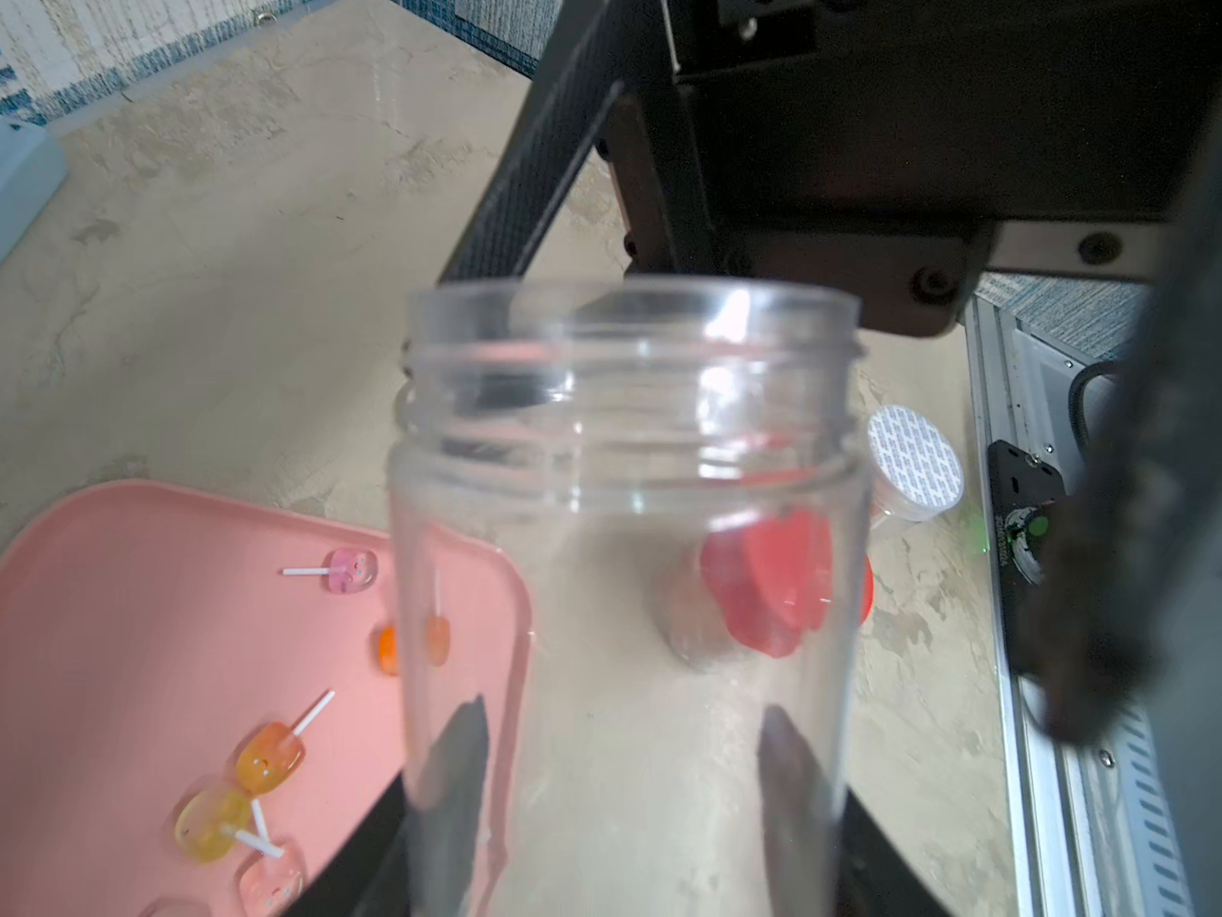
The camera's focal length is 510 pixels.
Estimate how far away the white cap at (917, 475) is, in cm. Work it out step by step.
True span ≈ 5.2 cm
Edge pixels: (912, 410), (921, 521)
Apparent span = √((921 - 912)² + (521 - 410)²) = 111 px
Distance = focal length × true span / apparent span = 510 × 5.2 / 111 = 23.9 cm
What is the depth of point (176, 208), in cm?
33.0
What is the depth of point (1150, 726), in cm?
35.9
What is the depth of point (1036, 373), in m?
0.533
